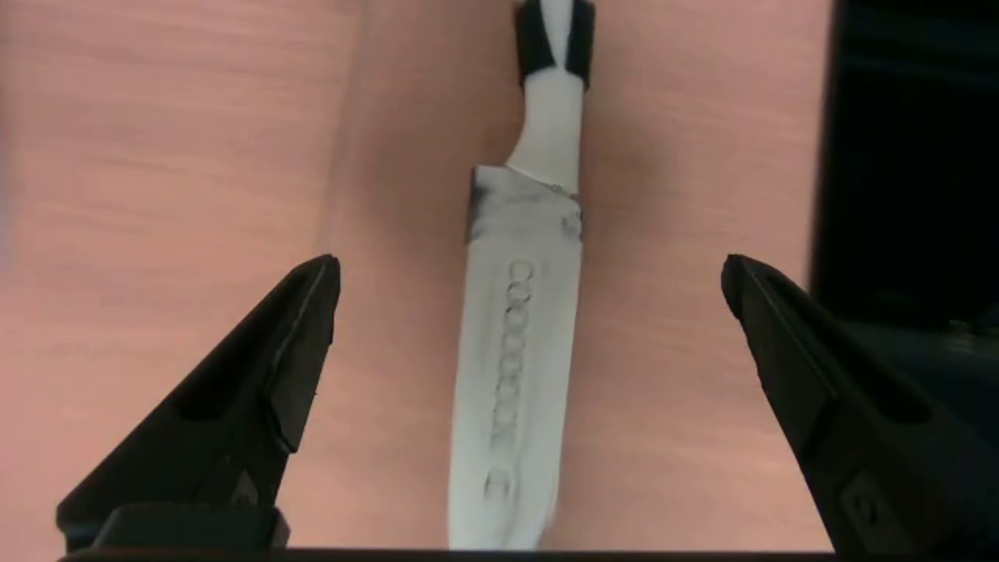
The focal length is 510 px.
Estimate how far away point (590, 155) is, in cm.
23.9
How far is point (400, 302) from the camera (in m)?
0.23
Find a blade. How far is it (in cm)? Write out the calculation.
Location: (525, 233)
Opposite edges: (467, 270), (577, 279)
Size in pixels = √((577 - 467)² + (279 - 270)²) = 110 px
Real size ≈ 4.7 cm
Depth = focal length × real size / size in pixels = 510 × 4.7 / 110 = 21.8 cm
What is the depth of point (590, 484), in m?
0.22
